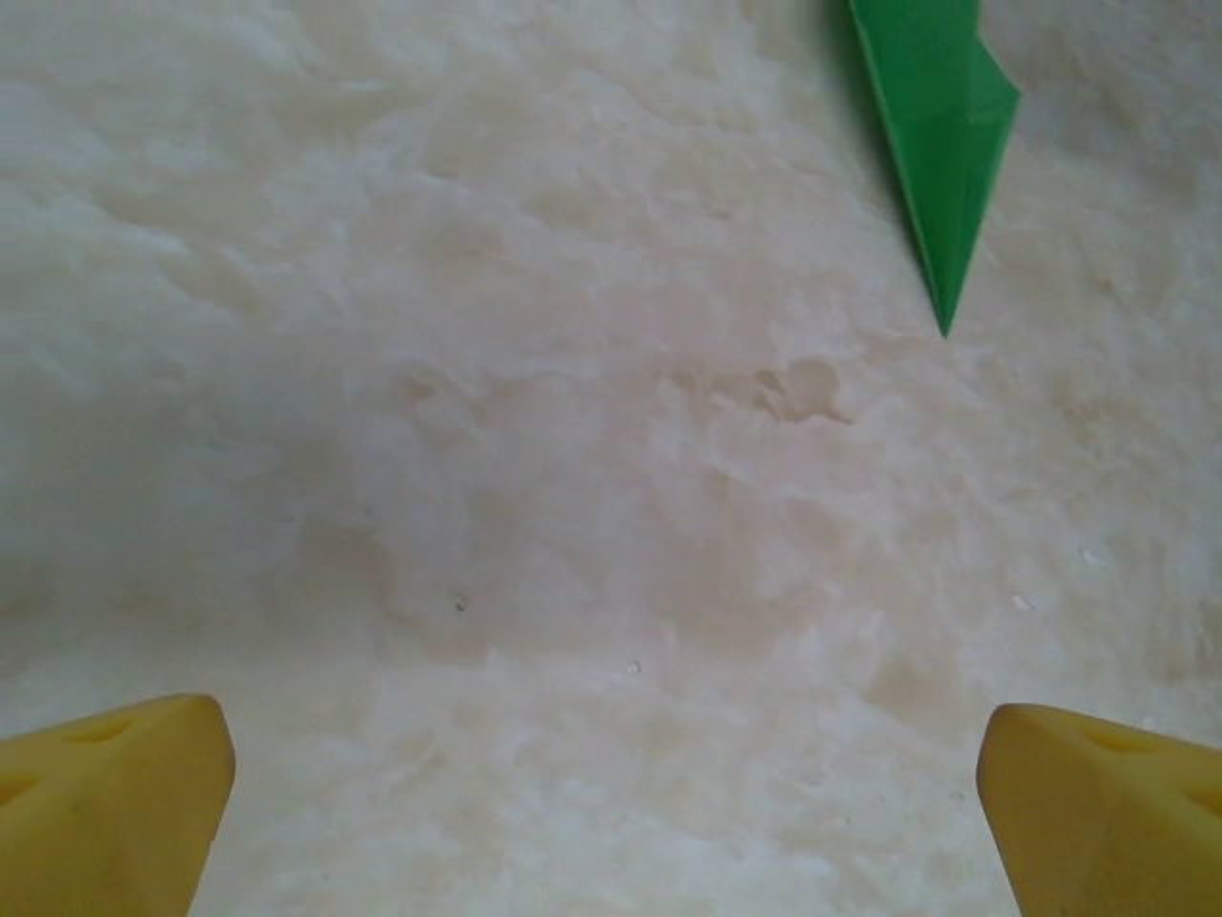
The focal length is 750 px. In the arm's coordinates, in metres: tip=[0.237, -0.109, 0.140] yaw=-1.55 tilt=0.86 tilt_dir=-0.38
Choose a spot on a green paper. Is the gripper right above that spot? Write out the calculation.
Green paper: pixel (948, 104)
Going straight down, the gripper lands at: (409, 720)
Error right in the picture ≈ 0.210 m
Error up in the picture ≈ 0.262 m
Picture right, in the arm's axes = (cos(yaw), sin(yaw)) = (cos(-1.55), sin(-1.55)) = (0.021, -1.000)
Picture up, in the arm's axes = (-sin(yaw), cos(yaw)) = (1.000, 0.021)
Move = error right × picture right + error up × picture up = 0.210 × (0.021, -1.000) + 0.262 × (1.000, 0.021) = (0.266, -0.204) m
New position = tip + move = (0.237, -0.109) + (0.266, -0.204) = (0.503, -0.313) m
Distance to move = √(0.266² + (-0.204)²) = 0.335 m
Lined up (within 0.02 m)? 0.335 ≥ 0.02, so no
